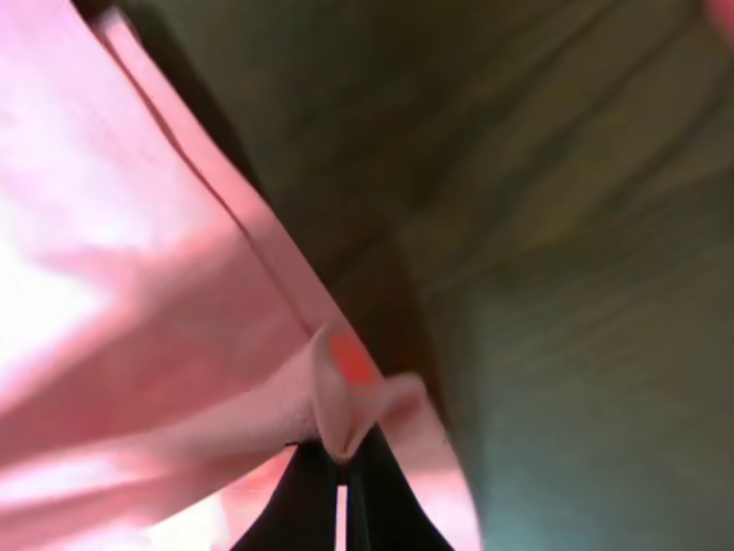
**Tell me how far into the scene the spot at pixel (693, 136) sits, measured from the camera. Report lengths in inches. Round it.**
about 6 in

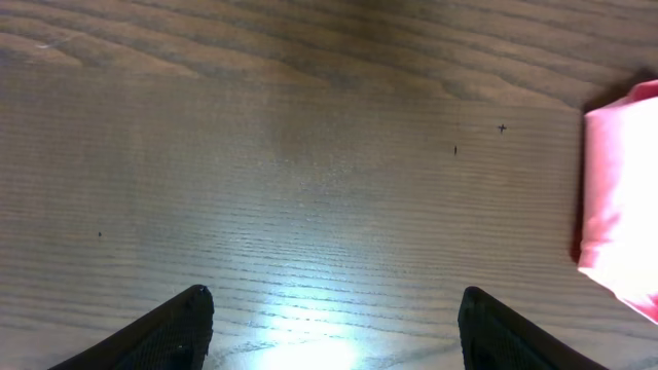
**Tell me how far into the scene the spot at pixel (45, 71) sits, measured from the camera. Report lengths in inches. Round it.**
about 8 in

